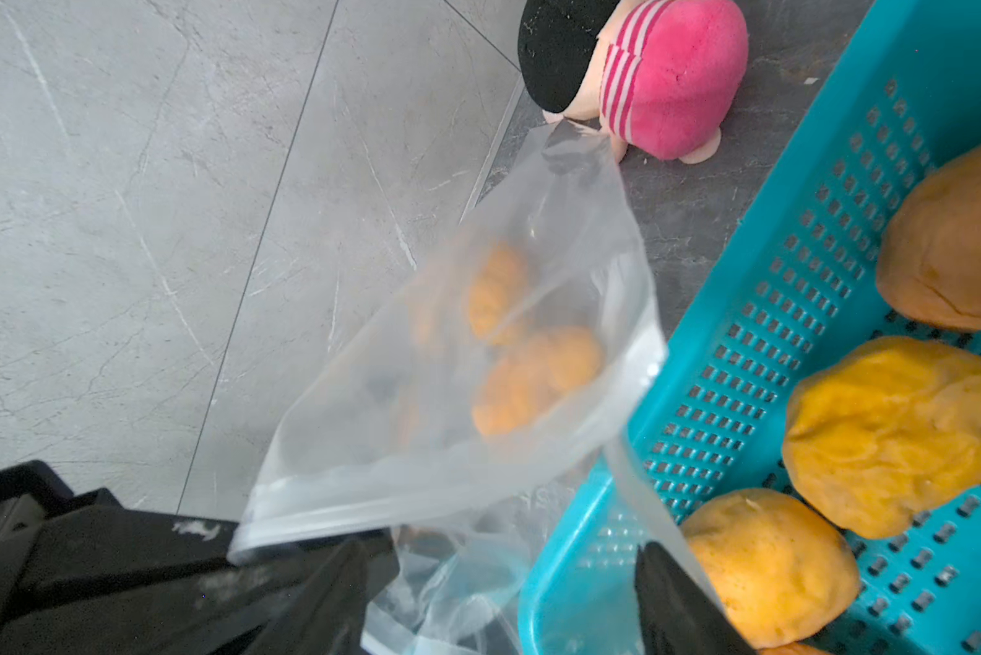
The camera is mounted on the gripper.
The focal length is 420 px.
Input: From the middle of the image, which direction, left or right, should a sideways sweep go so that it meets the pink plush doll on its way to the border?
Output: Right
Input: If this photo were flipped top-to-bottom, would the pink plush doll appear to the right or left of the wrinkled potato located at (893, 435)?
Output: Left
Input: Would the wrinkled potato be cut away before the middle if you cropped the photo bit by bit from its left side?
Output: No
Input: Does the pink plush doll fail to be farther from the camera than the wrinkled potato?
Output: No
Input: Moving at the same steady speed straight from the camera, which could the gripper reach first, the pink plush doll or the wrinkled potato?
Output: The wrinkled potato
